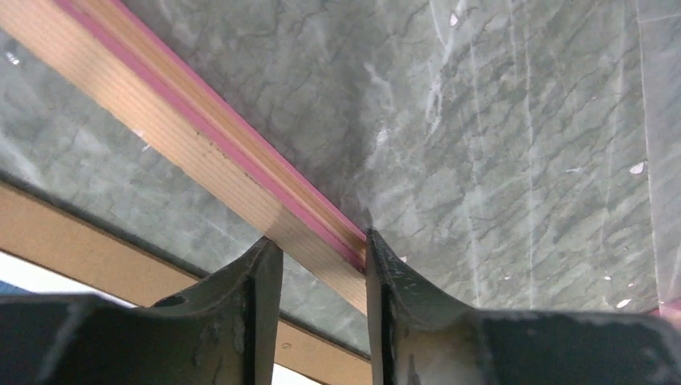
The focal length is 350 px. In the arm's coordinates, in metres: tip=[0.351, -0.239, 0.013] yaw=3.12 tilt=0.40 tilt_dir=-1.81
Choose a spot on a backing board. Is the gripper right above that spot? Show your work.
Backing board: pixel (48, 241)
Where the gripper would land: (325, 235)
Error right in the picture ≈ -0.111 m
Error up in the picture ≈ 0.004 m
Picture right, in the arm's axes = (cos(yaw), sin(yaw)) = (cos(3.12), sin(3.12)) = (-1.000, 0.022)
Picture up, in the arm's axes = (-sin(yaw), cos(yaw)) = (-0.022, -1.000)
Move = error right * picture right + error up * picture up = -0.111 * (-1.000, 0.022) + 0.004 * (-0.022, -1.000) = (0.111, -0.006) m
New position = tip + move = (0.351, -0.239) + (0.111, -0.006) = (0.462, -0.245) m
Length of the move = sqrt(0.111^2 + (-0.006)^2) = 0.111 m
Lined up (within 0.02 m)? 0.111 >= 0.02, so no
